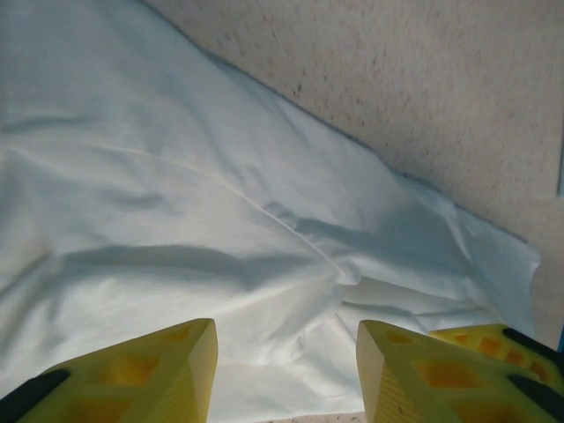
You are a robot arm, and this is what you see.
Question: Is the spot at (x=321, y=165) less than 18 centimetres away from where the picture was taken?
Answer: No.

